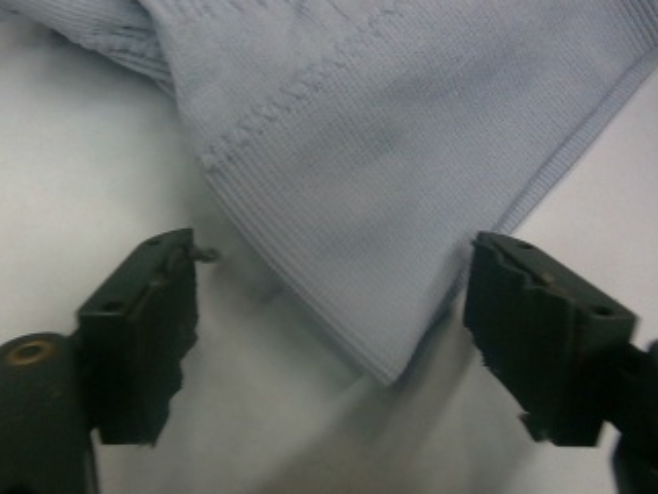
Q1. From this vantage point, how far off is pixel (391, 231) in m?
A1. 0.099 m

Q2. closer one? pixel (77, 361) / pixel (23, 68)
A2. pixel (77, 361)

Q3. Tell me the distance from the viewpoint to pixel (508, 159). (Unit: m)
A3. 0.120 m

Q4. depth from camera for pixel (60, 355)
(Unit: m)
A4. 0.059 m

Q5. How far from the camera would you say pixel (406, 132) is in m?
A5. 0.103 m

